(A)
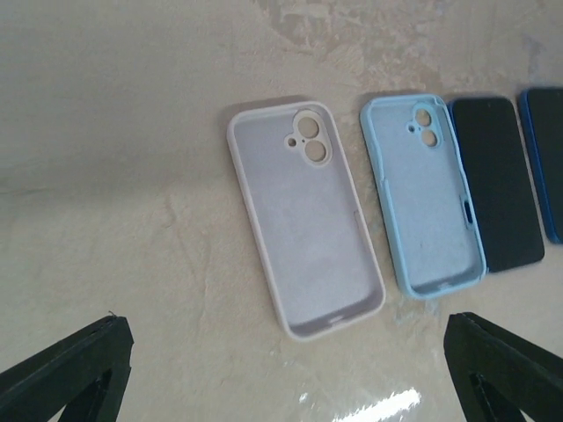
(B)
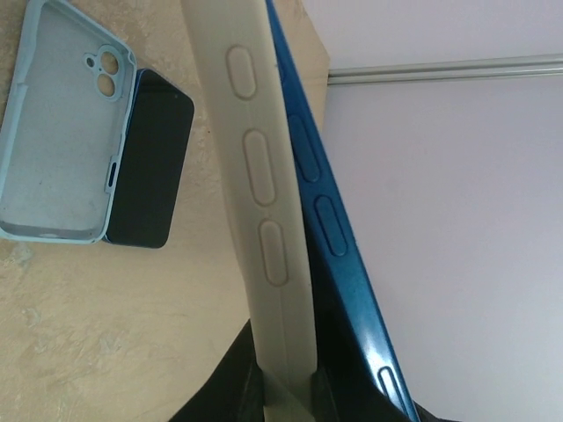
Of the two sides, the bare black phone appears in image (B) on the left.
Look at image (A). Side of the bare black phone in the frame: right.
